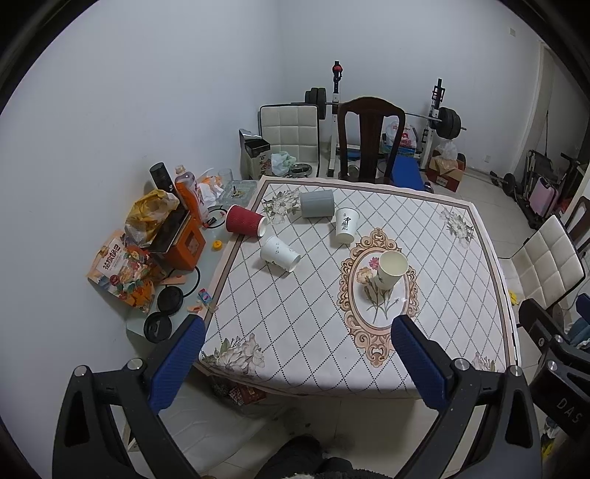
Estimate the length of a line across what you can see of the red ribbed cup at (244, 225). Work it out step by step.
Real span ≈ 7.6 cm
Endpoints: (242, 235), (249, 210)
Apparent span = √((249 − 242)² + (235 − 210)²) = 26 px
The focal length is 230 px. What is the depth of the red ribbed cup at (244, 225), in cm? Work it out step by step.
Depth = focal length × real span / apparent span = 230 × 7.6 / 26 = 67.2 cm
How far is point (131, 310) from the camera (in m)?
0.54
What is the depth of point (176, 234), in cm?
55.4
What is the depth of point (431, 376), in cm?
6.6
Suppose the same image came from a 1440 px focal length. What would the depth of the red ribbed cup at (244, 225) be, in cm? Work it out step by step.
Depth = focal length × real span / apparent span = 1440 × 7.6 / 26 = 420.9 cm
